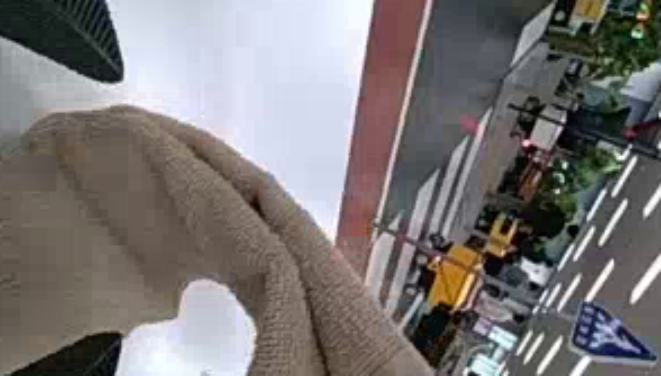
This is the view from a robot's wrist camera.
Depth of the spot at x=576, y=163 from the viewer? 27.1 ft
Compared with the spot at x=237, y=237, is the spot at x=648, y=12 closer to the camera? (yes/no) no
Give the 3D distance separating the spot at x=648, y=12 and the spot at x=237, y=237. 31.2 ft
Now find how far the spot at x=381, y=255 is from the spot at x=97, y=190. 13.4 ft
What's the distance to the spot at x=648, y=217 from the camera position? 22.3 ft
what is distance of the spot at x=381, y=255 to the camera 13.9 ft
